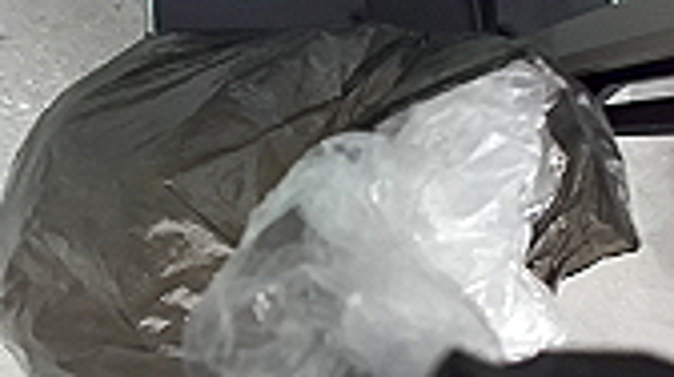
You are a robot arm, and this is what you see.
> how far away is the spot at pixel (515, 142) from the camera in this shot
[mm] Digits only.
135
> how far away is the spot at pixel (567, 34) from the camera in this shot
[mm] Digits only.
208
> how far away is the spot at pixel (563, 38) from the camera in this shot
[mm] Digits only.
211
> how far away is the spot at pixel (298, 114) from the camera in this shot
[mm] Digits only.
133
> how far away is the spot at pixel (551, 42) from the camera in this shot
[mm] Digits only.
220
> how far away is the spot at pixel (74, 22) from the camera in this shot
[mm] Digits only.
586
